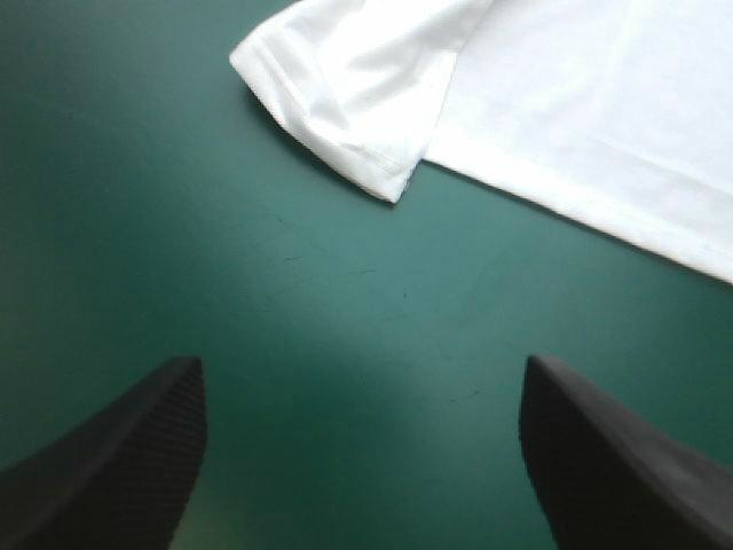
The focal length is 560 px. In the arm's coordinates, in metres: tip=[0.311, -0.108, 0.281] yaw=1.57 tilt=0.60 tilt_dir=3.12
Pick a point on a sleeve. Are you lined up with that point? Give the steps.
Sleeve: at (344, 103)
Spot straight below the gripper: (363, 386)
Gap right in the image ≈ -0.006 m
Gap up in the image ≈ 0.156 m
Image right, in the arm's axes = (cos(yaw), sin(yaw)) = (cos(1.57), sin(1.57)) = (0.001, 1.000)
Image up, in the arm's axes = (-sin(yaw), cos(yaw)) = (-1.000, 0.001)
Move = gap right × image right + gap up × image up = -0.006 × (0.001, 1.000) + 0.156 × (-1.000, 0.001) = (-0.156, -0.006) m
Target = tip + move = (0.311, -0.108) + (-0.156, -0.006) = (0.155, -0.114) m
Distance to move = √((-0.156)² + (-0.006)²) = 0.156 m
Lined up (within 0.02 m)? 0.156 ≥ 0.02, so no
